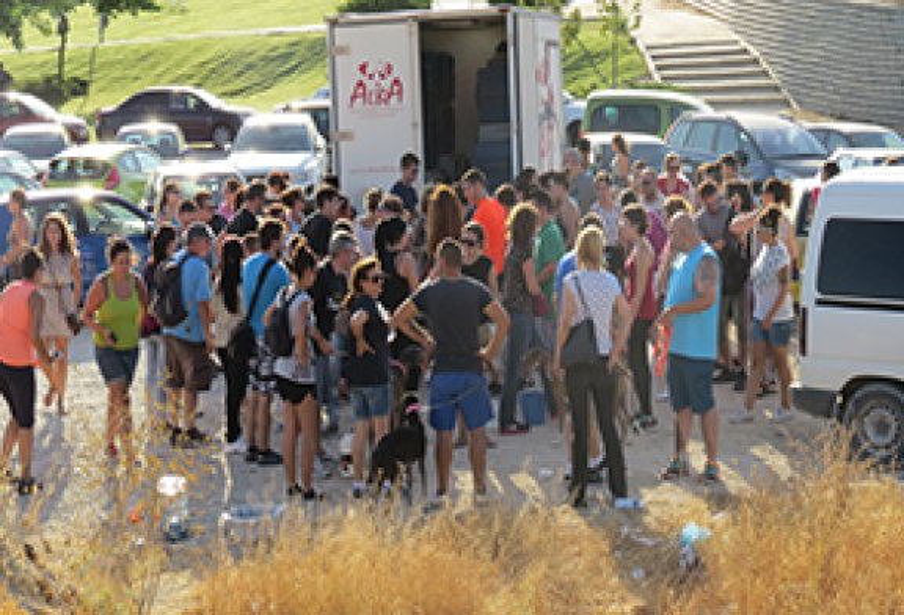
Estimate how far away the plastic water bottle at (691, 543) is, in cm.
941.4
